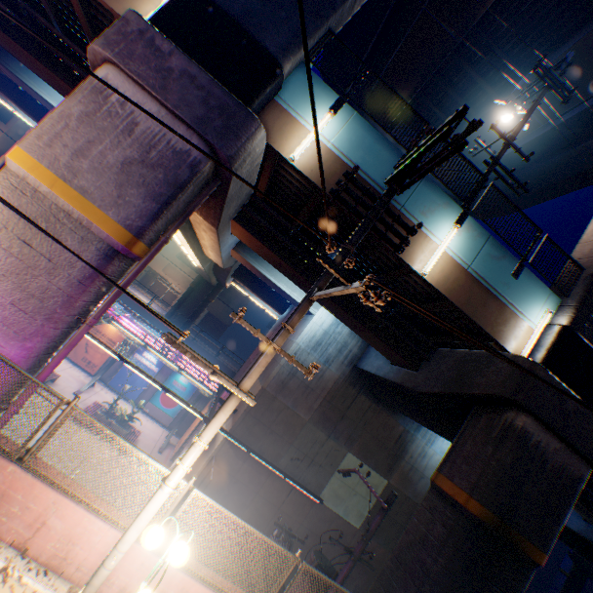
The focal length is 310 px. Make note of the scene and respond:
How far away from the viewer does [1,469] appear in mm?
4960

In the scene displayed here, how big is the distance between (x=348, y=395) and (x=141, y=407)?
13.8 metres

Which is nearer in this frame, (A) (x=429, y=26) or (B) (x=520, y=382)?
(B) (x=520, y=382)

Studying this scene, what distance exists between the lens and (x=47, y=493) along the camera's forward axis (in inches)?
200

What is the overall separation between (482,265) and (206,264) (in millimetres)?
17592

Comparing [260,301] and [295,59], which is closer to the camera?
[295,59]

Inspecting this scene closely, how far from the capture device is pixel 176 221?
8.10 metres

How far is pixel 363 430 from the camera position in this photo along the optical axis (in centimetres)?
1789

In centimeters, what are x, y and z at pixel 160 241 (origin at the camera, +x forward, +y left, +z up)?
(797, 351, 142)

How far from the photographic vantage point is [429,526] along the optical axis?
8.84m

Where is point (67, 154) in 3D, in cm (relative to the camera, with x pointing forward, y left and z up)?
(685, 509, 315)

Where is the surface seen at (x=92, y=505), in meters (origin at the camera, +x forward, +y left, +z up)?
(5.18, 3.42, -3.50)

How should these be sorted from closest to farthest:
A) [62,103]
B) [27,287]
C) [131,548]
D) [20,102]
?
[131,548] → [27,287] → [62,103] → [20,102]

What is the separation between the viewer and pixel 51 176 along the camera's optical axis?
6.76 meters

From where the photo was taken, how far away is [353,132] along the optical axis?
29.8ft

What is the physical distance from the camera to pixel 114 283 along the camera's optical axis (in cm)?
475

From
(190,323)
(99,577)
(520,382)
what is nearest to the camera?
(99,577)

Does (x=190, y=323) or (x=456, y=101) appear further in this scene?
(x=190, y=323)

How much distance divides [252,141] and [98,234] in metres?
4.27

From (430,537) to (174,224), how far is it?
10.9 metres

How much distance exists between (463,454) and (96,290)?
1097cm

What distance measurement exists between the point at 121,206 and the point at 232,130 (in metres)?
3.18

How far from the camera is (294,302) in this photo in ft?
61.5
